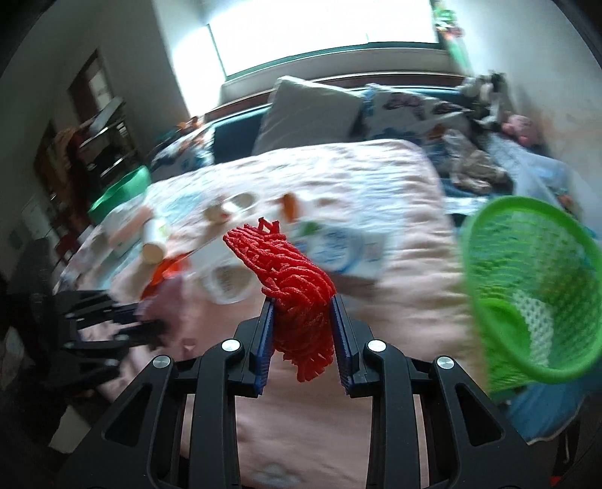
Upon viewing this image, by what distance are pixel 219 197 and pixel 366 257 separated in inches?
11.99

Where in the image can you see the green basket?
(534, 285)

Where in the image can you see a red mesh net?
(293, 278)

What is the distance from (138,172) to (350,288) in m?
0.739

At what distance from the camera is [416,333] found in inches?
7.66

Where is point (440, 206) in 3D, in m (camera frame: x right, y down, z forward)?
(0.217, -0.057, 0.319)

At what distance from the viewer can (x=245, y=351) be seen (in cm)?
7.9

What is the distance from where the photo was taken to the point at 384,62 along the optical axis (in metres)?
1.330

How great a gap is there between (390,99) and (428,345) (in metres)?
1.167

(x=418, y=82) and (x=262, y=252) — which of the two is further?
(x=418, y=82)

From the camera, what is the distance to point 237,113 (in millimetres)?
1404

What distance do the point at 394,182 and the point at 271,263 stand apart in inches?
13.34

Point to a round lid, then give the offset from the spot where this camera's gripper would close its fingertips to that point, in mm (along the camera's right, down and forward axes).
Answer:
[225,282], offset (-91, 10, 130)

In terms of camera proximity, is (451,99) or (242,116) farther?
(242,116)

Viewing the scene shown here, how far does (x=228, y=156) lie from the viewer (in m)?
1.360

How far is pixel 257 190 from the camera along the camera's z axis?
484 millimetres

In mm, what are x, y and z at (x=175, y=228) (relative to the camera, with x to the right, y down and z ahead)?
(-287, -31, 470)

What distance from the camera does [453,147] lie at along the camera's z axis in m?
0.834

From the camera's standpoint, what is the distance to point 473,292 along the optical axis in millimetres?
173

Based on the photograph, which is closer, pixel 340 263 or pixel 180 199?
pixel 340 263
